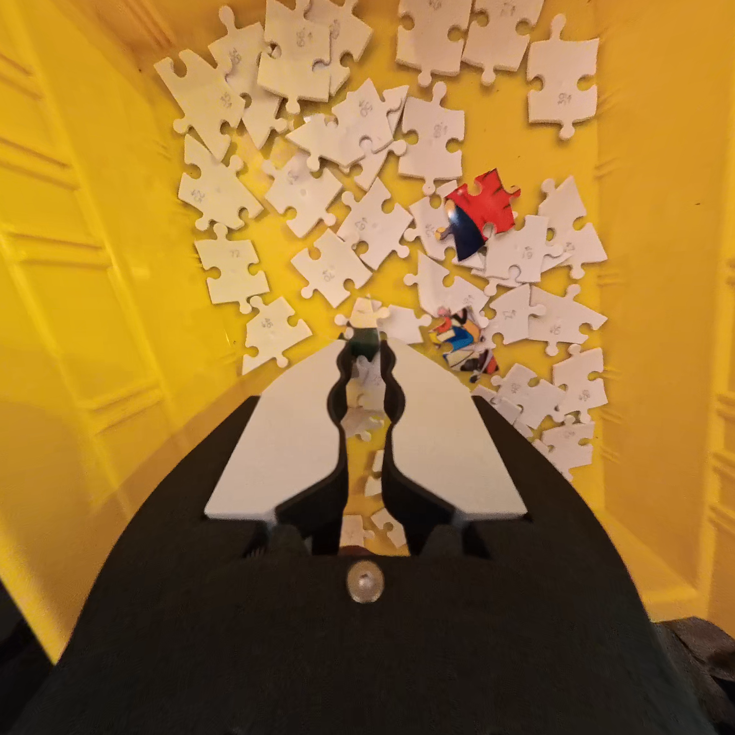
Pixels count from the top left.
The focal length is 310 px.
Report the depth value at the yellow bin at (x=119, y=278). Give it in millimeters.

about 101 millimeters

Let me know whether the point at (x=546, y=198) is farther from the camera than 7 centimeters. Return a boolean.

true

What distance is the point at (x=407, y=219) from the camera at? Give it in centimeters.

about 13.7 centimeters

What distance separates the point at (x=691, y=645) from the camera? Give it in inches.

about 10.5 inches

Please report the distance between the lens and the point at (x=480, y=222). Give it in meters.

about 0.133 meters

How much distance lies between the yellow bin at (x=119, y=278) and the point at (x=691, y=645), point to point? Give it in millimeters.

about 482 millimeters

